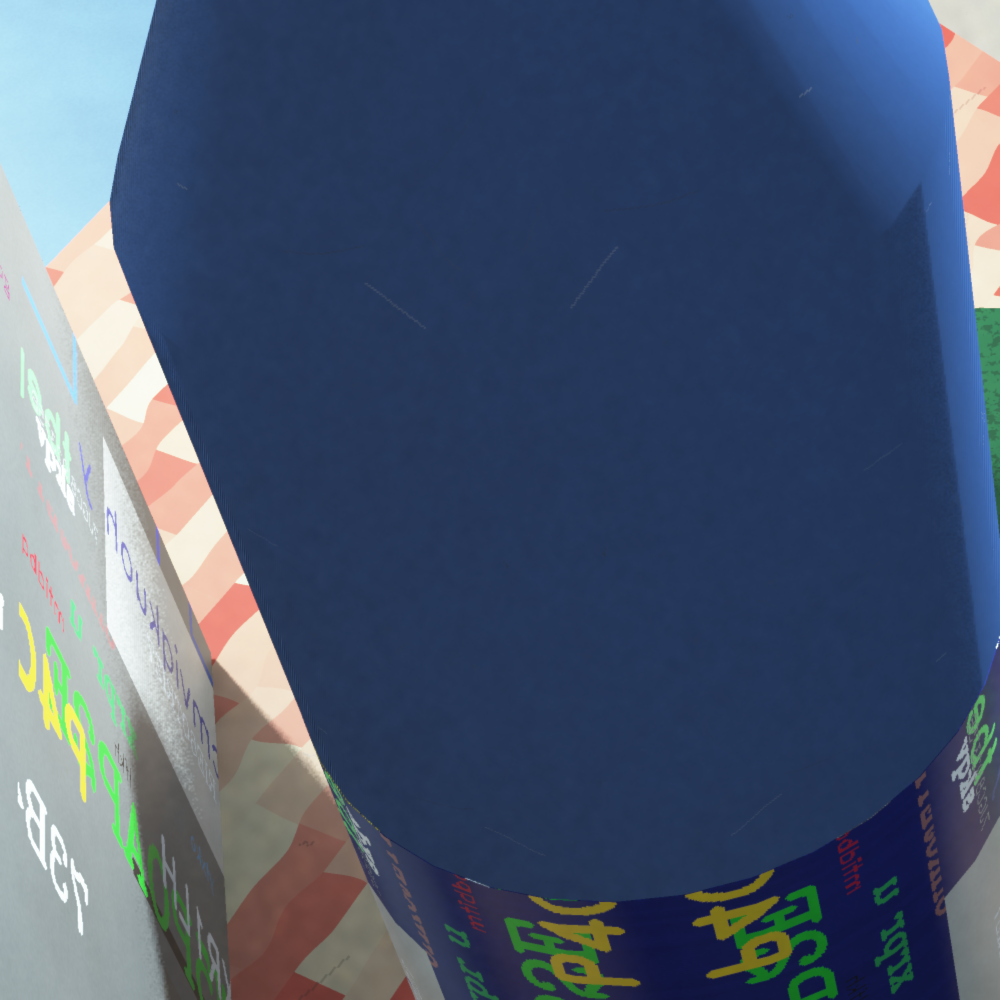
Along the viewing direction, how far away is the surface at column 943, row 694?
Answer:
31.1 cm
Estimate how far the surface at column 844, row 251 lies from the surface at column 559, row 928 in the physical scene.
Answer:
9.6 cm
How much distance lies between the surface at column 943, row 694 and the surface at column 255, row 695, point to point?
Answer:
26.3 cm
